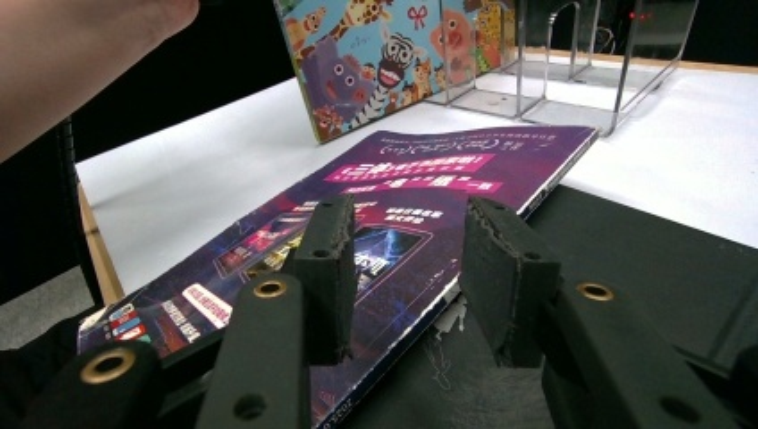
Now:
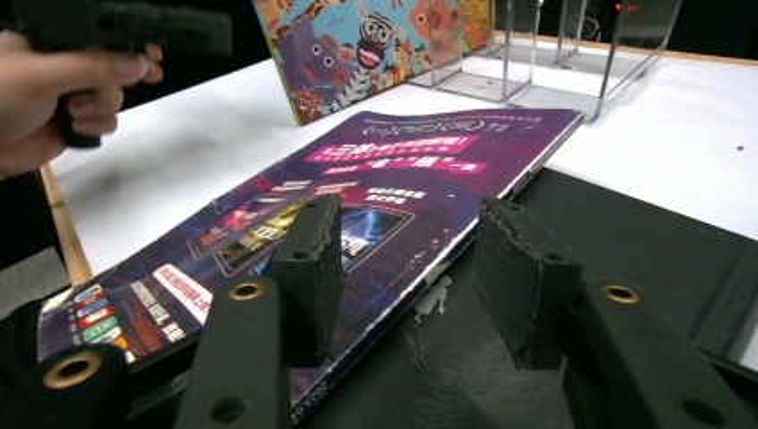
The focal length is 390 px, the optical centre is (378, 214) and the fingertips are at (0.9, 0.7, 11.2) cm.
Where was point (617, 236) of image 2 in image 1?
[635, 254]
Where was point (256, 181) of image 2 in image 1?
[278, 201]
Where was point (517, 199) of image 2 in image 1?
[533, 217]
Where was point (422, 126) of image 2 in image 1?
[438, 145]
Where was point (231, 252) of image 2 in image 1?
[256, 272]
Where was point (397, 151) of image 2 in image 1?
[414, 170]
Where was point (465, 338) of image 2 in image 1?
[485, 356]
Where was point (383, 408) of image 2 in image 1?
[407, 424]
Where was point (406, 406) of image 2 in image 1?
[429, 423]
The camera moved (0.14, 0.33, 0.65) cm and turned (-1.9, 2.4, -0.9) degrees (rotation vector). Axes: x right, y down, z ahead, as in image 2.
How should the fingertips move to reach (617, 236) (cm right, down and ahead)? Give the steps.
Match in image 1: (635, 254)
Lens distortion: small
Corrected for the turn = (635, 254) rotated by (1.9, -2.4, 0.9) degrees = (611, 244)
Shift in y = 244 − 236 = 8 px, too small to triangulate
Depth by eye ≈ 15.8 cm
Right of the camera = (x − centre x) × depth / focal length = (617 − 378) × 15.8 / 390 = 9.7 cm
Down from the camera = (y − centre y) × depth / focal length = (236 − 214) × 15.8 / 390 = 0.9 cm
From the fingertips = (right, down, depth) − fingertips = (9.7, 0.9, 15.8) − (0.9, 0.7, 11.2) = (8.8, 0.2, 4.6) cm
Would closing now pinch that exact spot? no
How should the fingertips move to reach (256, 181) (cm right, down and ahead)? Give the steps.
Match in image 1: (278, 201)
Lens distortion: small
Corrected for the turn = (278, 201) rotated by (1.9, -2.4, 0.9) degrees = (261, 186)
Shift in x = 261 − 256 = 5 px, too small to triangulate
Depth by eye ≈ 28.1 cm
Right of the camera = (x − centre x) × depth / focal length = (256 − 378) × 28.1 / 390 = -8.8 cm
Down from the camera = (y − centre y) × depth / focal length = (181 − 214) × 28.1 / 390 = -2.4 cm
From the fingertips = (right, down, depth) − fingertips = (-8.8, -2.4, 28.1) − (0.9, 0.7, 11.2) = (-9.7, -3.1, 16.9) cm
Would closing now pinch that exact spot? no
